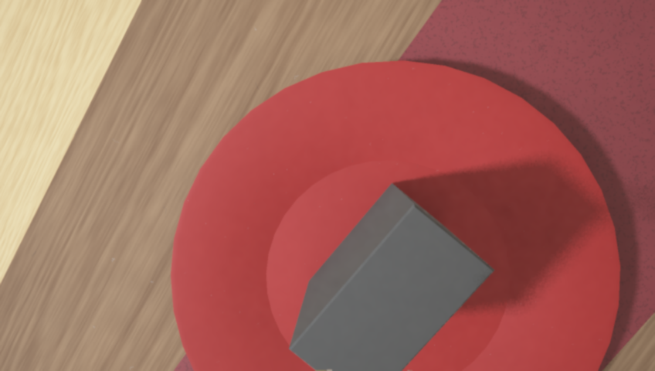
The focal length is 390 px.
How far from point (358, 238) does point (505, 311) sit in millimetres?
108

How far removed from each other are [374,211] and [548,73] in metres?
0.125

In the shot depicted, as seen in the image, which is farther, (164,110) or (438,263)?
(164,110)

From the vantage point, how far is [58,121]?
2.901 ft

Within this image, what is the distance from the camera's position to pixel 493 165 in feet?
0.708

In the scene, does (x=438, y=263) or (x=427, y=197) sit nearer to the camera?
(x=438, y=263)

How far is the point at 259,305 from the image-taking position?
0.237 m

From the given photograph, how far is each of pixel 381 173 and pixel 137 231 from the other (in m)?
0.154

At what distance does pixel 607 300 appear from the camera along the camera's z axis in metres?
0.213

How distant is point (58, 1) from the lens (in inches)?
33.68

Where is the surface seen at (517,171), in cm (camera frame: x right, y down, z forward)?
(10.4, -0.7, 21.4)

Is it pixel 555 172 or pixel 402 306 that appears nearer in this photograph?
pixel 402 306

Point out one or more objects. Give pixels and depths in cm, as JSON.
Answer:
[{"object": "plate", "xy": [444, 164], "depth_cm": 22.2}, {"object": "box", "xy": [385, 290], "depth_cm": 15.1}]

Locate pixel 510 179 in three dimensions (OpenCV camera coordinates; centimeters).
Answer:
(10.1, -0.3, 21.6)

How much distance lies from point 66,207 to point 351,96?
19.0 cm

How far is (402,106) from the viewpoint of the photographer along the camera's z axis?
8.37 inches

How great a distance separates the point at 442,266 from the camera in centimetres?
14.9

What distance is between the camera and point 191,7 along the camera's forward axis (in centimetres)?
22.6
